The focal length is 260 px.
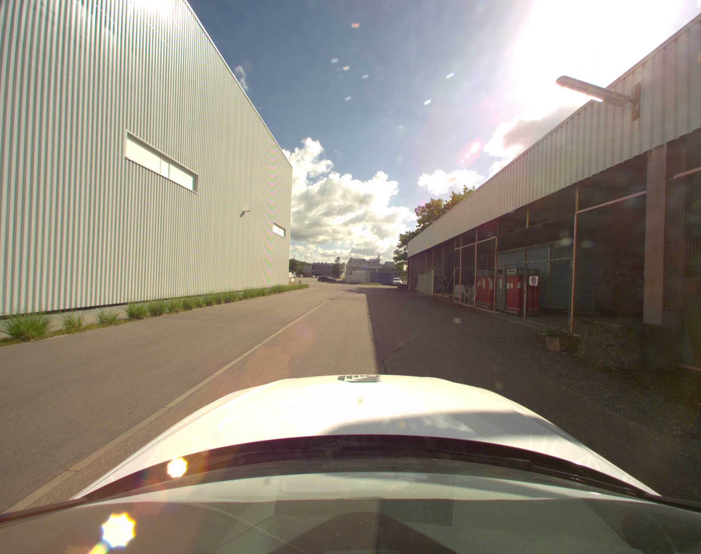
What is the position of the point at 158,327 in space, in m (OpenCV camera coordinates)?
(-5.36, 1.40, 7.13)

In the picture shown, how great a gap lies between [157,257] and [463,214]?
14826 millimetres

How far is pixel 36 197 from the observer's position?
286 inches

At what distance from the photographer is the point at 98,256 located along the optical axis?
8975 millimetres

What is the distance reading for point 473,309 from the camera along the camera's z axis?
40.4 ft

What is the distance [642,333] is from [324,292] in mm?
21554

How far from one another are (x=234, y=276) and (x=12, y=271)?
11632 millimetres

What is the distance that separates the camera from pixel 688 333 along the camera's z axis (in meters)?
4.36

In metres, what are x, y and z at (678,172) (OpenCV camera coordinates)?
(5.77, -1.82, 4.69)

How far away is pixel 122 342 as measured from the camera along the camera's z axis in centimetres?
559

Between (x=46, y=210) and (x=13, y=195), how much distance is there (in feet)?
2.39

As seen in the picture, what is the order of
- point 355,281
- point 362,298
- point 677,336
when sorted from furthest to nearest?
1. point 355,281
2. point 362,298
3. point 677,336

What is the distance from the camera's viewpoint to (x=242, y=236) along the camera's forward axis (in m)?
19.4

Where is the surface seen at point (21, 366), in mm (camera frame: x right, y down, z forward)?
(-5179, 1388, 4072)

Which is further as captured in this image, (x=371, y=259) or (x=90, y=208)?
(x=371, y=259)

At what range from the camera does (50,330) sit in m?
5.45

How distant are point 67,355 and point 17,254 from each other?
4.89 m

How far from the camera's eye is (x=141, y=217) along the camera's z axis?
10.7m

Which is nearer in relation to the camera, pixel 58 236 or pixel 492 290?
pixel 58 236

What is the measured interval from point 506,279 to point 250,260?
17892 mm

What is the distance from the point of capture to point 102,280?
9.14 metres

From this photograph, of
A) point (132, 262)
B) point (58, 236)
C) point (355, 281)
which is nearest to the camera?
point (58, 236)
